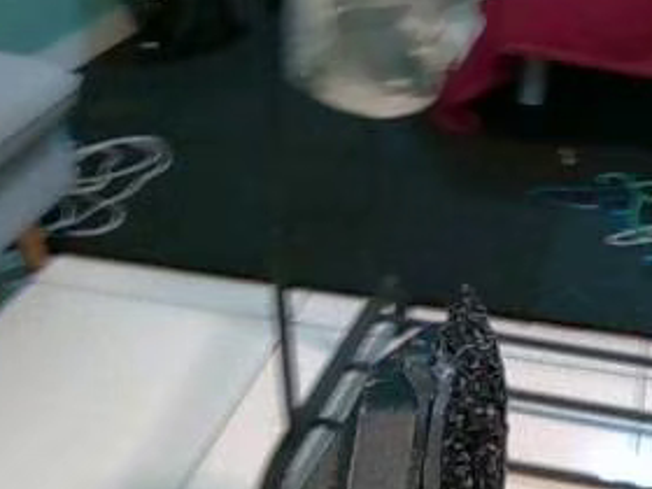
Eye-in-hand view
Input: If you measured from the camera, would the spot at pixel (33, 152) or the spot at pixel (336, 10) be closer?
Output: spot at pixel (336, 10)
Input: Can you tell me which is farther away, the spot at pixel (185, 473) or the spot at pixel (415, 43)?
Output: spot at pixel (185, 473)
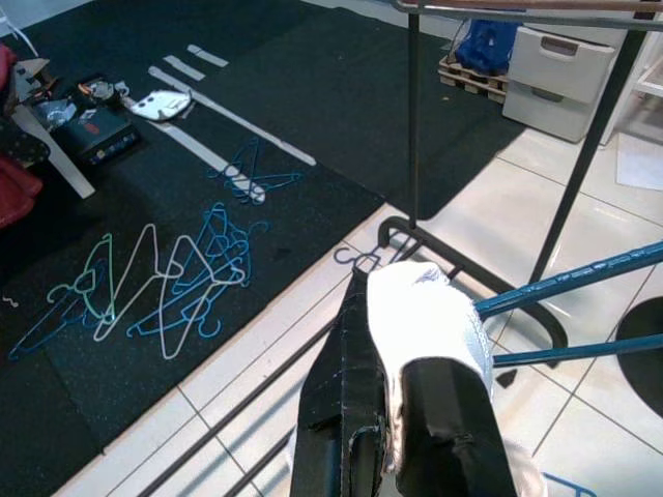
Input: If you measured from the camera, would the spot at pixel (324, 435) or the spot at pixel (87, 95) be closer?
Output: spot at pixel (324, 435)
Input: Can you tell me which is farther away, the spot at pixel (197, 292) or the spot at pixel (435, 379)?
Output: spot at pixel (197, 292)
